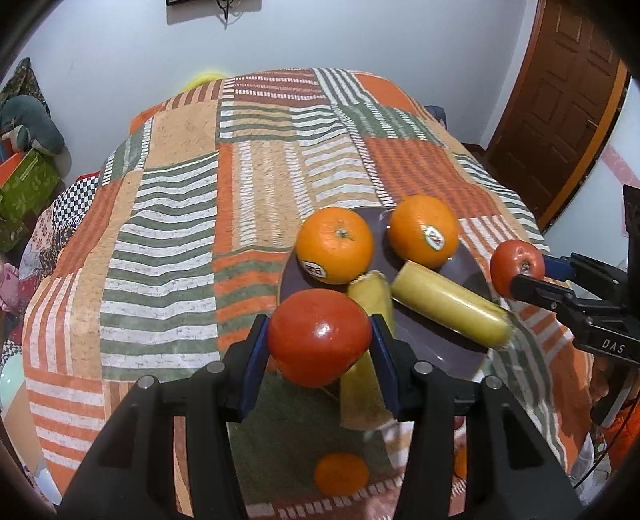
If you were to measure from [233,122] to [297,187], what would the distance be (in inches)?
6.45

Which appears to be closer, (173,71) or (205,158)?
(205,158)

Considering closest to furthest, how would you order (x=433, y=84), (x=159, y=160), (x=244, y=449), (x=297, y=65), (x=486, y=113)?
(x=244, y=449) < (x=159, y=160) < (x=297, y=65) < (x=433, y=84) < (x=486, y=113)

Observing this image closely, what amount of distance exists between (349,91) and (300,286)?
0.453 metres

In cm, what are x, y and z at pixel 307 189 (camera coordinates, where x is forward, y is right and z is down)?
(29.2, -1.7, -8.3)

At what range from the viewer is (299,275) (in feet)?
0.664

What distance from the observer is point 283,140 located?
0.335m

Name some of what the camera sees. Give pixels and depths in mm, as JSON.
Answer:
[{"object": "dark plate", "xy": [448, 344], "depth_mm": 180}, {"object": "patchwork-striped tablecloth", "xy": [168, 224], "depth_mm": 245}]

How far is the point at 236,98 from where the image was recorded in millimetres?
336

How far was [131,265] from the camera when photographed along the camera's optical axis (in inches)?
7.68

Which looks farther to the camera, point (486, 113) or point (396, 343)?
point (486, 113)

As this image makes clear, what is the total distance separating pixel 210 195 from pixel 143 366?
8.15 inches

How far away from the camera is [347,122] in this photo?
0.355 meters

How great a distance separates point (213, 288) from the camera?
0.673ft

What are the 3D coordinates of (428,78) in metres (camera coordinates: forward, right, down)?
(1.119, 0.669, -1.122)

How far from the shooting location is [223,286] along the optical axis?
20.4 cm

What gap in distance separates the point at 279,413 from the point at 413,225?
6.98 inches

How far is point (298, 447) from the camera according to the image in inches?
5.23
